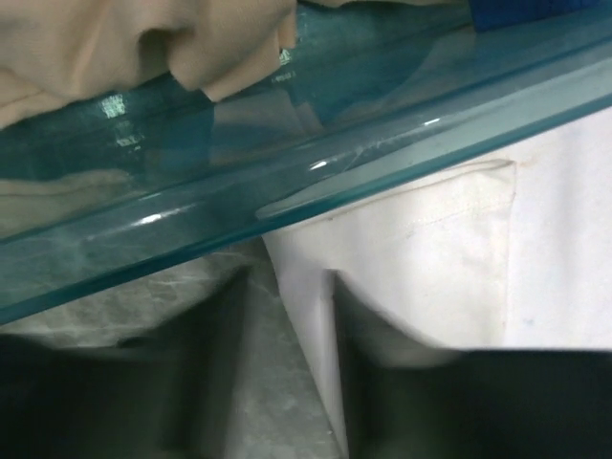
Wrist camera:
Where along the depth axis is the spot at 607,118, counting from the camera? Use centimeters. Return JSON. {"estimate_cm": 17.9}
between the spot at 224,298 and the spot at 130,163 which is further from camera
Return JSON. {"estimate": "spot at 130,163"}
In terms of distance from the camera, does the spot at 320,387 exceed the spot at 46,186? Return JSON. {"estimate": true}
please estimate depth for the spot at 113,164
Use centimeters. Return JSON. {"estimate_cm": 13.0}
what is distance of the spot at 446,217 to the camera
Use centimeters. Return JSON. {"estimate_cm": 17.8}
